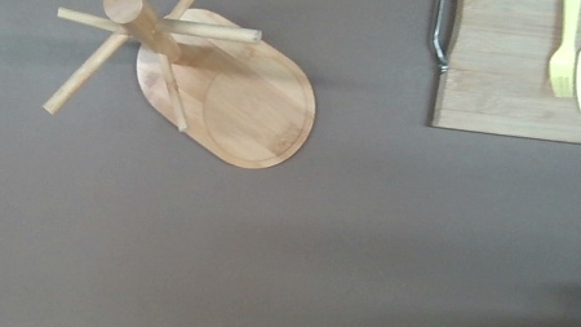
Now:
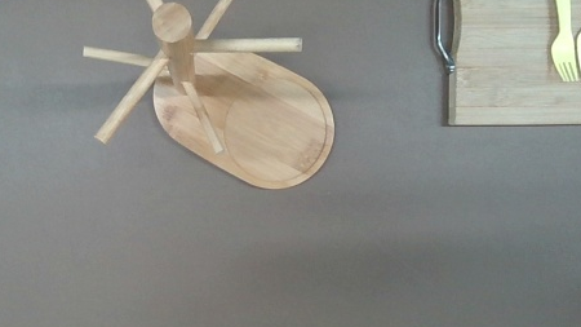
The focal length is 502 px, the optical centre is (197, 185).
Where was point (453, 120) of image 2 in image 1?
[437, 122]
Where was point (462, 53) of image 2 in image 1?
[457, 54]
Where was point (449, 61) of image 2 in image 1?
[443, 61]
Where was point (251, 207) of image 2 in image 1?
[222, 182]
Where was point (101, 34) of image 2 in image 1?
out of view
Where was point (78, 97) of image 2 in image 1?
[63, 52]
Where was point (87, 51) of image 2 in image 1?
[61, 11]
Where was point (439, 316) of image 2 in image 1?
[393, 311]
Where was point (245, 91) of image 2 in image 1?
[230, 66]
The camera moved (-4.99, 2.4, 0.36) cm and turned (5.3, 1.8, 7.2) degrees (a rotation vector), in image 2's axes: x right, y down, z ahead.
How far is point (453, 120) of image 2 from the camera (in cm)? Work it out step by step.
Same point in image 1: (437, 122)
Lens distortion: small
With the camera's turn undone = (437, 122) rotated by (-5.3, -1.8, -7.2) degrees = (409, 141)
Shift in x = 409 - 453 = -44 px
Pixels from centre = 409 - 197 = 212 px
Depth = (focal length × move right - pixels from centre × move ahead) / shift = (502 × (-4.99) - 212 × 0.36) / (-44) = (-2504.98 - 76.32) / (-44) = -2581.3 / (-44) = 58.7 cm
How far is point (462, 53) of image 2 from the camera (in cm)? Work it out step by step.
Same point in image 1: (457, 54)
Lens distortion: small
With the camera's turn undone = (457, 54) rotated by (-5.3, -1.8, -7.2) degrees = (417, 75)
Shift in x = 417 - 462 = -45 px
Pixels from centre = 417 - 197 = 220 px
Depth = (focal length × move right - pixels from centre × move ahead) / shift = (502 × (-4.99) - 220 × 0.36) / (-45) = (-2504.98 - 79.2) / (-45) = -2584.18 / (-45) = 57.4 cm
